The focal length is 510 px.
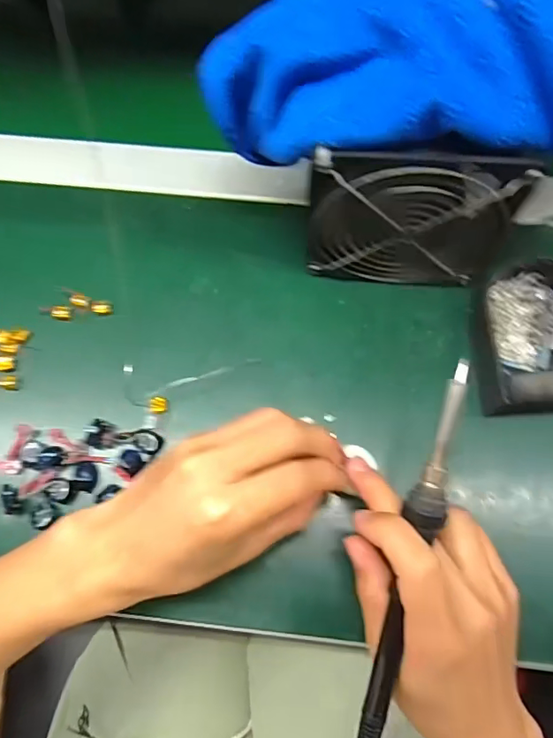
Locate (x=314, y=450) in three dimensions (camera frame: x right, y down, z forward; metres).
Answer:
(0.019, 0.041, 0.251)

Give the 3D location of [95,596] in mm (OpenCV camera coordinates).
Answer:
(-91, 115, 254)

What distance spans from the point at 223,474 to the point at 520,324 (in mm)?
232

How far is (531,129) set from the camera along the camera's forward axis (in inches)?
9.52

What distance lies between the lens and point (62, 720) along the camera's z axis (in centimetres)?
54.0

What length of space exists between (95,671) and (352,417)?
0.423 meters

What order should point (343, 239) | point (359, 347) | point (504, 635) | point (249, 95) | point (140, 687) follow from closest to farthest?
point (504, 635) → point (249, 95) → point (343, 239) → point (359, 347) → point (140, 687)

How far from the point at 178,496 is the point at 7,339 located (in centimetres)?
20.4

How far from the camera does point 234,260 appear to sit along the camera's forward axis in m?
0.376

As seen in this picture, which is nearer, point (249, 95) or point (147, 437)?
point (249, 95)

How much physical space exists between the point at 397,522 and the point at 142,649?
39.9 centimetres

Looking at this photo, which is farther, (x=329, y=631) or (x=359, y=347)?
(x=359, y=347)

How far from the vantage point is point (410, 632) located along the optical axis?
23.4 centimetres

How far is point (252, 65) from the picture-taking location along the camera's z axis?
26.8cm

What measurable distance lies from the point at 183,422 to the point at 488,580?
202 millimetres

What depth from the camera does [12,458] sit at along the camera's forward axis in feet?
1.082

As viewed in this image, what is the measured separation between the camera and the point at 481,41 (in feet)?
0.732

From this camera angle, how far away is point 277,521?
0.265 metres

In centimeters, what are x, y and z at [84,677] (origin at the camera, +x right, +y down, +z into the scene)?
(-20.8, 33.6, 54.5)

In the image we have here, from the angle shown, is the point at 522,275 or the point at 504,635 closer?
the point at 504,635

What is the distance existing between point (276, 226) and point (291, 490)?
22.9 cm

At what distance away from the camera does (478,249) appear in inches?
12.70

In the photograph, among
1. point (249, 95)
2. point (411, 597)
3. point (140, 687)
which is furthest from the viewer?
point (140, 687)
